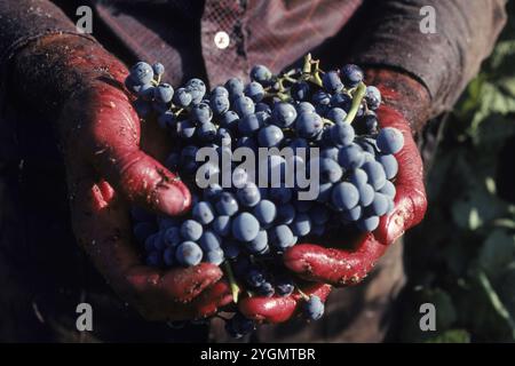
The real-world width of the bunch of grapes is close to 7 inches.
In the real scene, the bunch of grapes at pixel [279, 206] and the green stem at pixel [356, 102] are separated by 4 inches, point to point.
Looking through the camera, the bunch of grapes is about 29 inches away.
